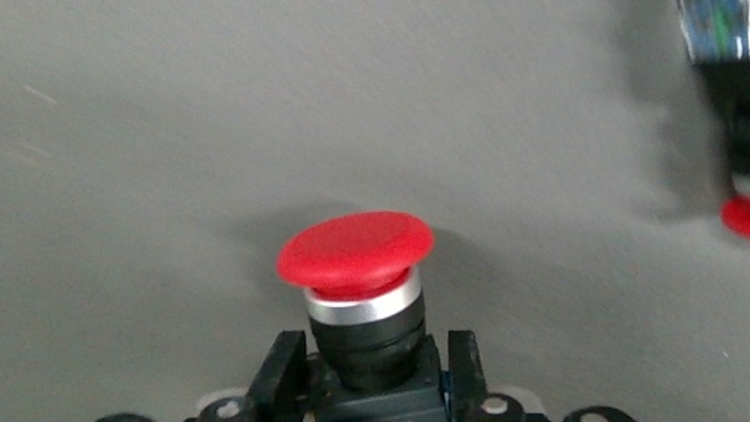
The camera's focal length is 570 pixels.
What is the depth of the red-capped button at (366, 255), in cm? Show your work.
True size ≈ 3.7 cm
Edges: (280, 255), (425, 255)
Apparent size = 425 - 280 = 145 px
Distance from the camera = focal length * true size / apparent size = 570 * 3.7 / 145 = 14.5 cm
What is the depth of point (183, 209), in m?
0.179
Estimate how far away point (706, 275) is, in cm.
18.3
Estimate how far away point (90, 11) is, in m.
0.168
